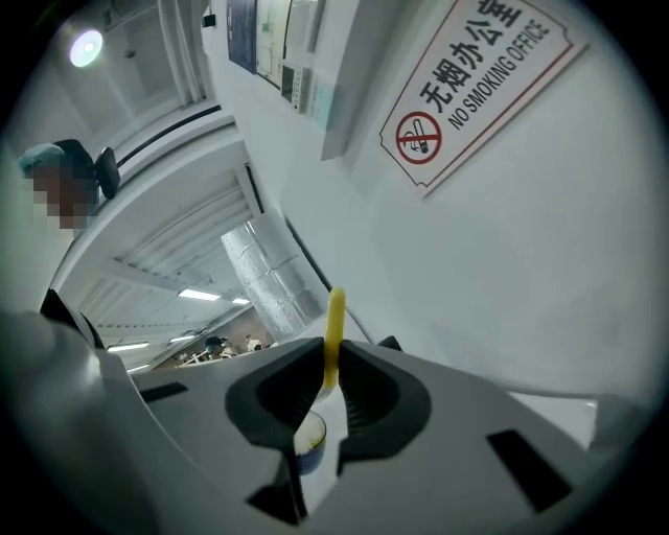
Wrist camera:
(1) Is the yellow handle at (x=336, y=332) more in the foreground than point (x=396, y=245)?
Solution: yep
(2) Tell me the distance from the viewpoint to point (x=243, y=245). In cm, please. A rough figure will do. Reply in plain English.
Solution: From where the picture was taken, point (x=243, y=245) is about 79cm away.
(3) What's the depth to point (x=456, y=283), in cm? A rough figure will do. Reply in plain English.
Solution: Relative to the camera, point (x=456, y=283) sits at a depth of 21cm.
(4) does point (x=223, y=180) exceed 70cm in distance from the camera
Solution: yep
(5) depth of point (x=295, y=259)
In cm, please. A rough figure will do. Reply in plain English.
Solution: The camera sees point (x=295, y=259) at a depth of 82cm.
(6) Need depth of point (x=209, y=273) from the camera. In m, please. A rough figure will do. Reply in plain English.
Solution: The range from the camera to point (x=209, y=273) is 2.68m.
